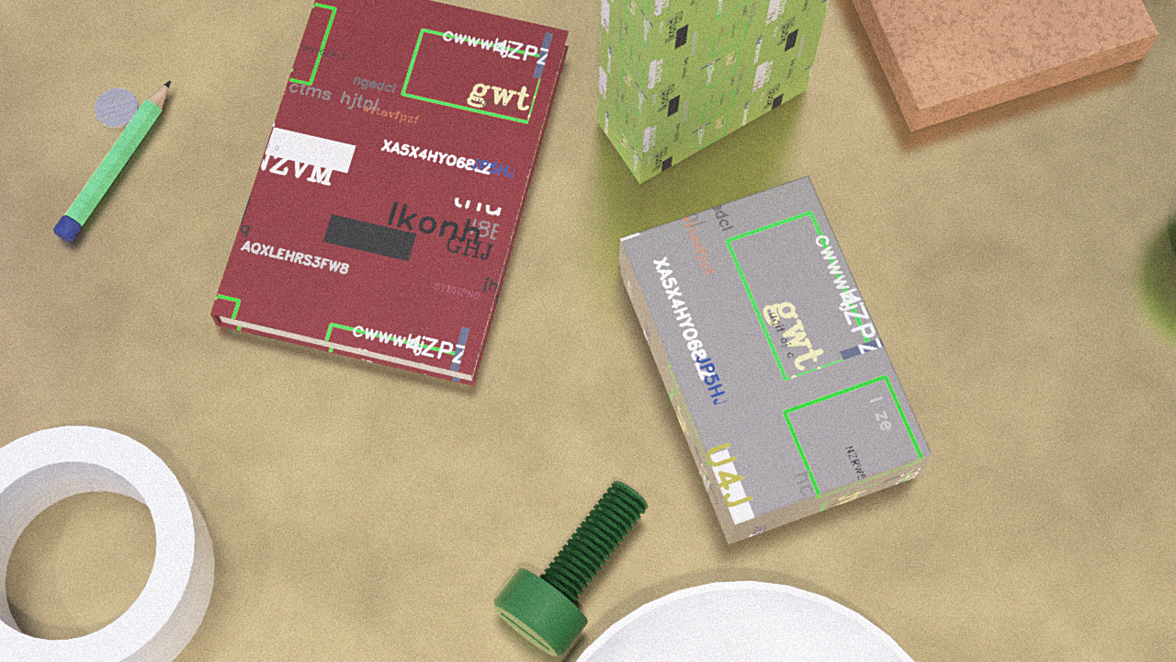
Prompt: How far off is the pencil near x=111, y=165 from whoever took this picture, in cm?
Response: Roughly 88.7 cm.

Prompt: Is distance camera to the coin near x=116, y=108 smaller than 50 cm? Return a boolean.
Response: False

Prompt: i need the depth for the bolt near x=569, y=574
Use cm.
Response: Roughly 80.7 cm.

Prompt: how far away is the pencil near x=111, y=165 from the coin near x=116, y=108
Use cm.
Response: Roughly 3.5 cm.

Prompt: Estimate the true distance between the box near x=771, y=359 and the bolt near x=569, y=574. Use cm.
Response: Roughly 12.9 cm.

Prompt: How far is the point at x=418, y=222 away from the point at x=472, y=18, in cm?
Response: Roughly 10.9 cm.

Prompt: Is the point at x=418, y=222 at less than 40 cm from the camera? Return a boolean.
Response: False

